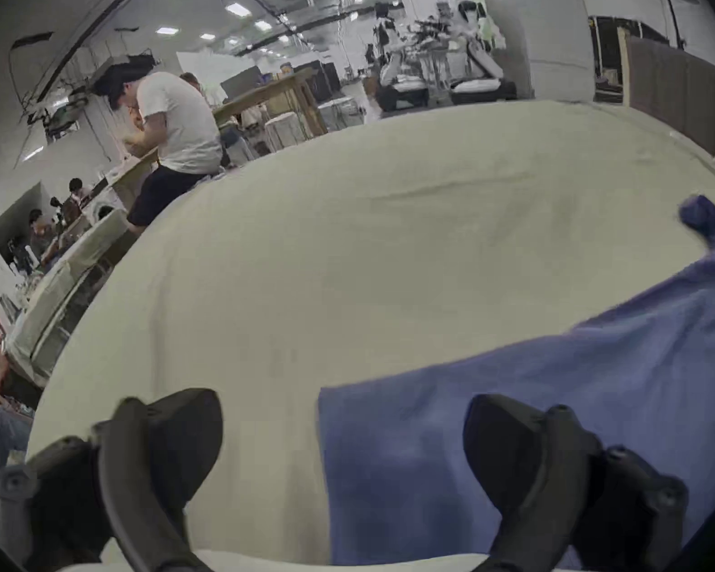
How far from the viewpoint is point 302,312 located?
214 millimetres

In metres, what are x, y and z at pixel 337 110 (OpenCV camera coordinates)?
(-0.147, -1.430, 1.782)

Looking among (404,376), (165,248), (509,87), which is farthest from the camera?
(509,87)

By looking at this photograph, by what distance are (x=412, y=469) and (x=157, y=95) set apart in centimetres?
143.6

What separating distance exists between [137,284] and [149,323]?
0.18 metres

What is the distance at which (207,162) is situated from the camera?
1050 millimetres

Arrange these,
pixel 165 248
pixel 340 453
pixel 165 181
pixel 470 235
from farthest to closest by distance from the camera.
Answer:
pixel 165 181 > pixel 165 248 > pixel 470 235 > pixel 340 453

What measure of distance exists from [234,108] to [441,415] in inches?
66.29

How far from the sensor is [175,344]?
0.23m

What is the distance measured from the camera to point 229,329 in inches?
8.80

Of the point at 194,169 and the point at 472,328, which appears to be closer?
the point at 472,328

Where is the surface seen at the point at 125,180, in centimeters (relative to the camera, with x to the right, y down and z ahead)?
(-174.0, -78.6, 130.3)

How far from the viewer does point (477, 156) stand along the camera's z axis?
0.34 meters

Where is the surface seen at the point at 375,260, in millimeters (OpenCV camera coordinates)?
(17, -24, 237)

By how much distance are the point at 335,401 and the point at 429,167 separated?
0.34 meters

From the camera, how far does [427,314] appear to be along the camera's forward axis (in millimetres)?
181

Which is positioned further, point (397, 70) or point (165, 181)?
point (397, 70)

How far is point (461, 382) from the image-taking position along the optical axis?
0.450 feet

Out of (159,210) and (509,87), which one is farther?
(509,87)

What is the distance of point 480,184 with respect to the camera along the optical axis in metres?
0.28

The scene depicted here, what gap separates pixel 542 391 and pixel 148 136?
1.46m

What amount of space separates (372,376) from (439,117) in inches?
26.42

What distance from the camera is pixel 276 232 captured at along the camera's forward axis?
328 millimetres
